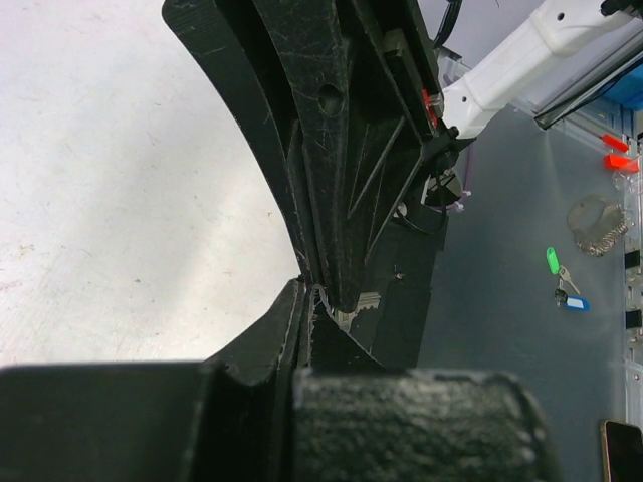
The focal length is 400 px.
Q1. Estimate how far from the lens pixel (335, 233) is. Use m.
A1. 0.139m

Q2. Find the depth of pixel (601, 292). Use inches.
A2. 27.1in

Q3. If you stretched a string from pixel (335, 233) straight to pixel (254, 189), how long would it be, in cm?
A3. 43.5cm

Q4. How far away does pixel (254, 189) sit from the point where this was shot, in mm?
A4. 556mm

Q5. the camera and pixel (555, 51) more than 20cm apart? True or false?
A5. True

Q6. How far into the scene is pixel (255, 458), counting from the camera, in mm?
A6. 54mm

